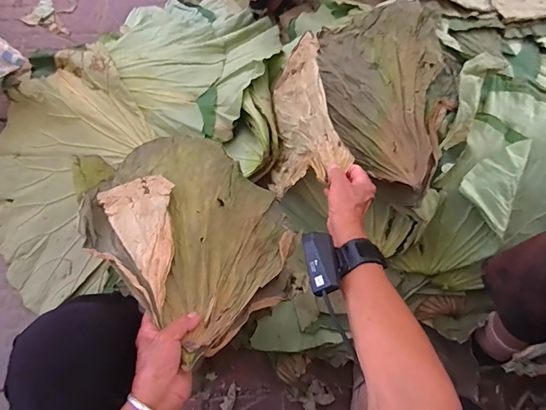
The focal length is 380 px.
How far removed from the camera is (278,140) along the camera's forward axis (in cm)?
78.3

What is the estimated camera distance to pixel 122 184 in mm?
551

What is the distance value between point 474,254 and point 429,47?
0.386 metres

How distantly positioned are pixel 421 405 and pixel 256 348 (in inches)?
20.01

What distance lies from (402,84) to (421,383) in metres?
0.525

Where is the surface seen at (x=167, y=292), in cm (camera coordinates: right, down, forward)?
(-12.7, 10.6, 46.1)

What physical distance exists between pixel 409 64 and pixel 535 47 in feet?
0.956

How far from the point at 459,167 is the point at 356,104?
0.714 feet

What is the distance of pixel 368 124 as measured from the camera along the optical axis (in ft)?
2.276

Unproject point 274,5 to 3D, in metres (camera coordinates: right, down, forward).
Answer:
(0.004, -0.544, 1.047)

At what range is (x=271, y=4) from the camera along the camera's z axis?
1.029 metres

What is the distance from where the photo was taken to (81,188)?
1.887 ft

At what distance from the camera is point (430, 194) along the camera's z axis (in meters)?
0.679

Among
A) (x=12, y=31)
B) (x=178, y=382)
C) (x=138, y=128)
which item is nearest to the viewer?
(x=178, y=382)

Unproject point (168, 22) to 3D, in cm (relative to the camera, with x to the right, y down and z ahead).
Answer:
(-29.0, -50.8, 106.9)

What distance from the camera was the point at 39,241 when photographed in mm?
843

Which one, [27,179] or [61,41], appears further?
[61,41]

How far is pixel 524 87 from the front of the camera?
2.343 ft

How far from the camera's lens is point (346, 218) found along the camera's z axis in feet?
1.612

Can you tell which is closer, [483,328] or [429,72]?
[429,72]

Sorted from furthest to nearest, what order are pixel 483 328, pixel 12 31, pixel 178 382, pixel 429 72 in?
1. pixel 12 31
2. pixel 483 328
3. pixel 429 72
4. pixel 178 382

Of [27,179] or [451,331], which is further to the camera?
[27,179]

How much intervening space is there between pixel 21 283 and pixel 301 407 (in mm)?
657
